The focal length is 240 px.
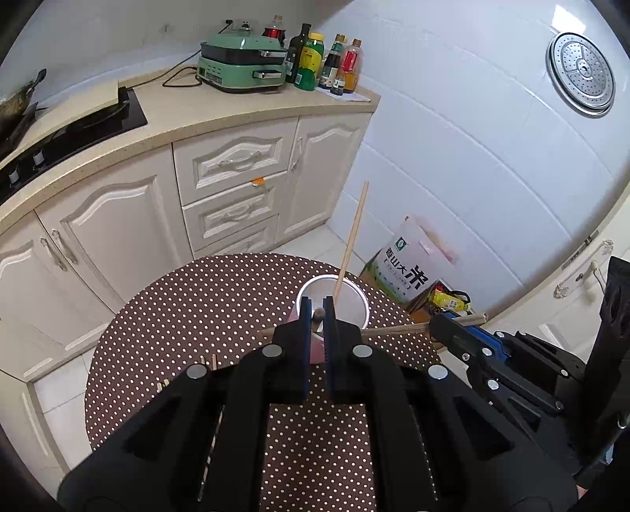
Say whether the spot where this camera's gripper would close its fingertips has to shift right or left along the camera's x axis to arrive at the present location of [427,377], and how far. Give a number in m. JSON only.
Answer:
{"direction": "right", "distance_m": 0.034}

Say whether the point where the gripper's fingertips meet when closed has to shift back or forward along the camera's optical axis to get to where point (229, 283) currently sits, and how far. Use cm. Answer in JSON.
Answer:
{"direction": "forward", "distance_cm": 21.5}

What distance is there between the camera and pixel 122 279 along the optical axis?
60.2 centimetres

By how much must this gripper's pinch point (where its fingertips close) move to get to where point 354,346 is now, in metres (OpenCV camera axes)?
(0.014, 0.001, -0.052)

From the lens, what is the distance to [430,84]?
2.248 ft

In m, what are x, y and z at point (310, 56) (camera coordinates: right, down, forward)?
(-0.019, -0.665, 0.680)

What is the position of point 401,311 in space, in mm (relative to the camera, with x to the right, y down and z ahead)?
(144, 117, 385)

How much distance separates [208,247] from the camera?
84.3 cm

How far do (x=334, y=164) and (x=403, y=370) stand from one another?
3.410ft

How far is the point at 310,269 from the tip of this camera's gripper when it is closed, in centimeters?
26.8

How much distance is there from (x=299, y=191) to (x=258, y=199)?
20.8cm

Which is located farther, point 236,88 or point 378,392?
point 236,88

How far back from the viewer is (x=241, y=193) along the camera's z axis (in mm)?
776

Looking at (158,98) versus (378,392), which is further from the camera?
(158,98)

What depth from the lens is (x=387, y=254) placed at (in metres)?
0.999

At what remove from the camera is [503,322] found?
59.4 cm

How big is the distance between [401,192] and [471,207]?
319 millimetres

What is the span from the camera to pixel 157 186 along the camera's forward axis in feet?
1.692

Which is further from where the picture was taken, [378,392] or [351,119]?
[351,119]

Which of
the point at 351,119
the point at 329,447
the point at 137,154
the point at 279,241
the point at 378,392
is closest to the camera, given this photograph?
the point at 378,392

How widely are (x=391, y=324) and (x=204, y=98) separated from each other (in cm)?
74.7

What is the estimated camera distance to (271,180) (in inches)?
32.69

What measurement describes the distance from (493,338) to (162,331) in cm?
36.5

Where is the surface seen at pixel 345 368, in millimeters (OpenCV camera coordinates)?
(9, 40, 71)

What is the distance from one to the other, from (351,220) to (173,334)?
3.702 feet

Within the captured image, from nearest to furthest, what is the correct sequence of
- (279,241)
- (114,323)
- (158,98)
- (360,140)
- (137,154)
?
(114,323), (137,154), (158,98), (360,140), (279,241)

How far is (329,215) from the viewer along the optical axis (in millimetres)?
1392
